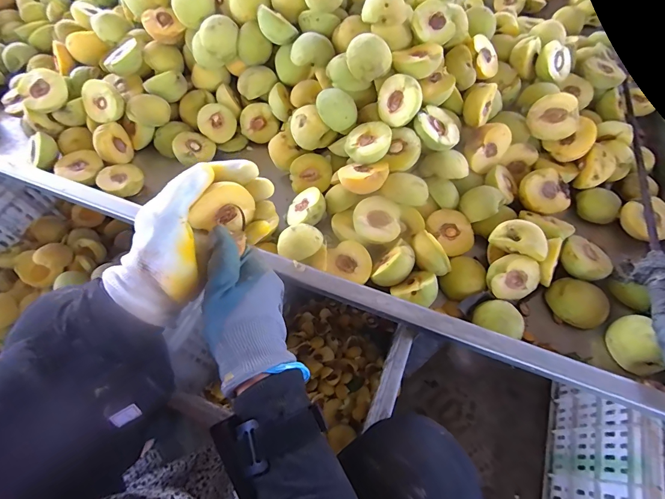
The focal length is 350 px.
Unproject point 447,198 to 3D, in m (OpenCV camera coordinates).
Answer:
(0.147, -0.066, 0.447)

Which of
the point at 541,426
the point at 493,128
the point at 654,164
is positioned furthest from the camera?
the point at 541,426

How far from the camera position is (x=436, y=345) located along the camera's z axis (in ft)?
1.676

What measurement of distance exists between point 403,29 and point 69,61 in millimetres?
539

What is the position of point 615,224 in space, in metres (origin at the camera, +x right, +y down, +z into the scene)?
(0.390, -0.034, 0.481)

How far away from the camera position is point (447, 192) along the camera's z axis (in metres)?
0.446

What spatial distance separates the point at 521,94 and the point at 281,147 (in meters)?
0.378

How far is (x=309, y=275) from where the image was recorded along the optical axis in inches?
15.13

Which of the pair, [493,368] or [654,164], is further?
[493,368]

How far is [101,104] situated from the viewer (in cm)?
49.9

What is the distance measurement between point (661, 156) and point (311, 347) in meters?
0.658

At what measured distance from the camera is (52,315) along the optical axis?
0.278 metres

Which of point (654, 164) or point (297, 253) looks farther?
point (654, 164)

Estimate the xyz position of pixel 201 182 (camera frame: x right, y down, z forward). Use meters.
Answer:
(-0.114, -0.058, 0.303)

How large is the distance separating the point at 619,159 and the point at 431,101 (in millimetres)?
284

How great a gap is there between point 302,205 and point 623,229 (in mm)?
430

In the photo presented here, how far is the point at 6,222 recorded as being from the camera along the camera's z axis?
713 mm

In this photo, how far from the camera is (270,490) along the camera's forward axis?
0.803ft

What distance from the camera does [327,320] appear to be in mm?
773

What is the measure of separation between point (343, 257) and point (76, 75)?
0.515 m

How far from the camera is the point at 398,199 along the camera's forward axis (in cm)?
42.6

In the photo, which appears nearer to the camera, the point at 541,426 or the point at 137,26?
the point at 137,26

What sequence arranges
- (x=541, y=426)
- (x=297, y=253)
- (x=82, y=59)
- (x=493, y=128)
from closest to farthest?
(x=297, y=253), (x=493, y=128), (x=82, y=59), (x=541, y=426)
